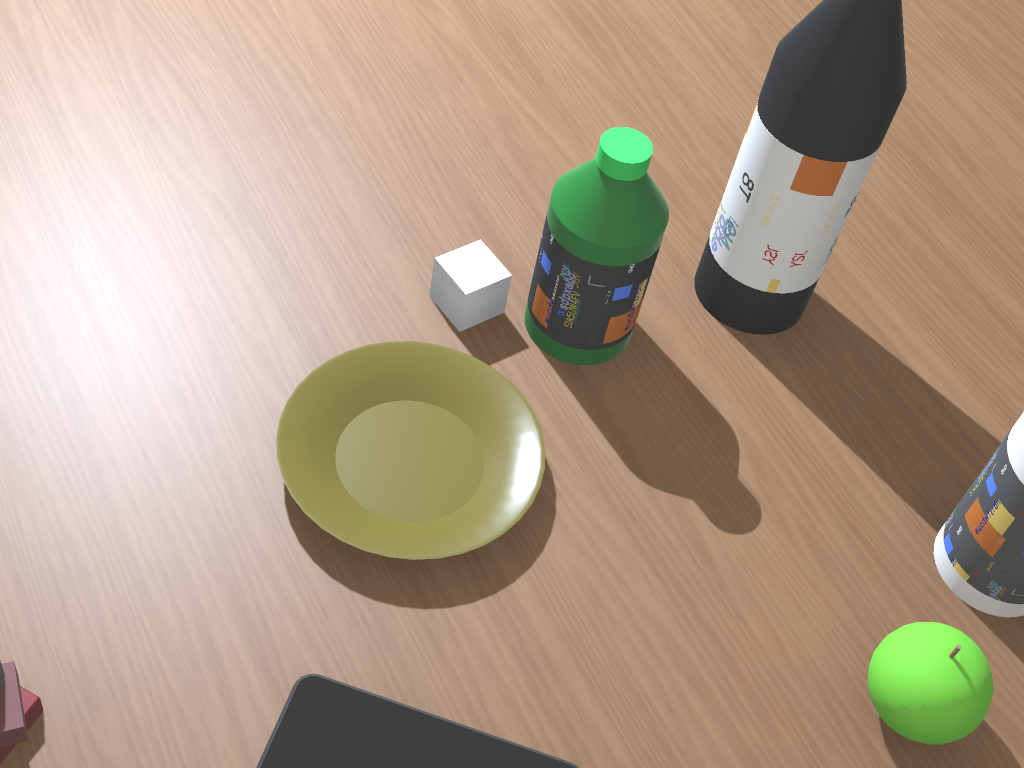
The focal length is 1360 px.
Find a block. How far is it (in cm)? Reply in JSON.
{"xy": [470, 285], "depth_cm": 82.8}
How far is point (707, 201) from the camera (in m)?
0.959
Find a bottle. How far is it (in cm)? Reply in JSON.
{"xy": [597, 252], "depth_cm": 77.0}
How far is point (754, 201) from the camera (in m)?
0.811
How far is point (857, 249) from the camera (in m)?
0.950
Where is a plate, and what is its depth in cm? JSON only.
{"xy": [410, 450], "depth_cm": 78.2}
